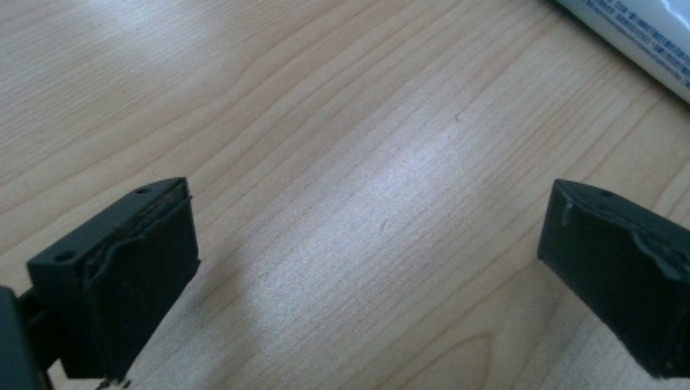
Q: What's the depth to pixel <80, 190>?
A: Roughly 0.118m.
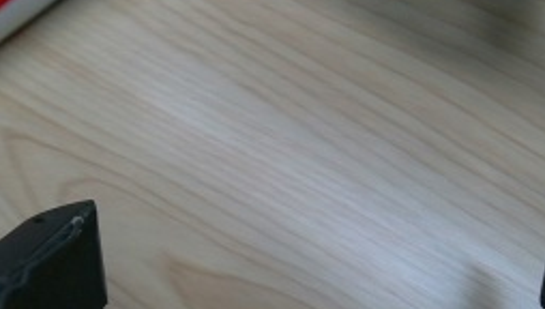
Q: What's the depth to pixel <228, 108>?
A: Roughly 0.145m.
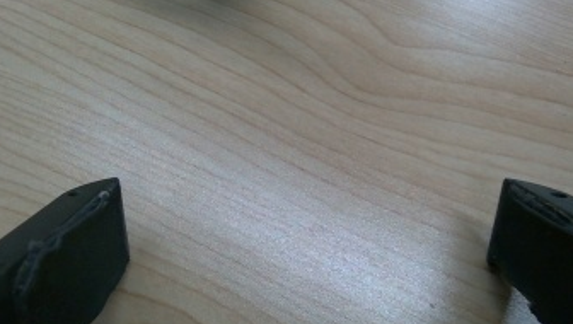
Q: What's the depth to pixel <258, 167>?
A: Roughly 0.109m.
